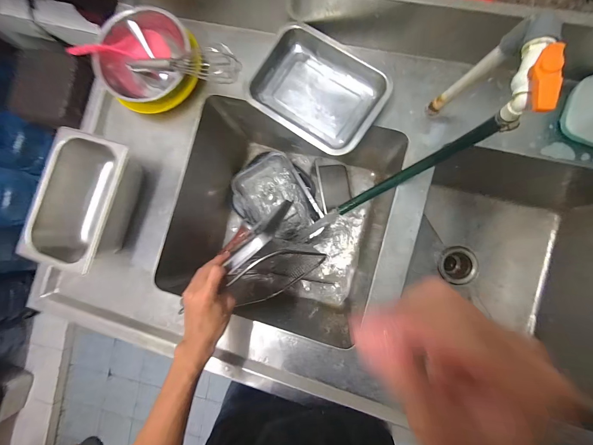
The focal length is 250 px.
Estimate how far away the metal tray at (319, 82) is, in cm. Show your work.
Opposite edges: (266, 56), (371, 125)
Real span ≈ 26.0 cm
Span in the image = sqrt((371 - 266)^2 + (125 - 56)^2) = 126 px
Distance from the camera = focal length * real span / span in the image = 250 * 26.0 / 126 = 51.6 cm
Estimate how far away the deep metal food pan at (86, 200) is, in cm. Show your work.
Opposite edges: (106, 139), (62, 270)
Real span ≈ 28.9 cm
Span in the image = sqrt((106 - 62)^2 + (270 - 139)^2) = 138 px
Distance from the camera = focal length * real span / span in the image = 250 * 28.9 / 138 = 52.4 cm
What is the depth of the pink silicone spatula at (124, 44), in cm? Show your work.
Opposite edges: (65, 49), (168, 46)
Real span ≈ 22.4 cm
Span in the image = sqrt((168 - 65)^2 + (49 - 46)^2) = 103 px
Distance from the camera = focal length * real span / span in the image = 250 * 22.4 / 103 = 54.4 cm
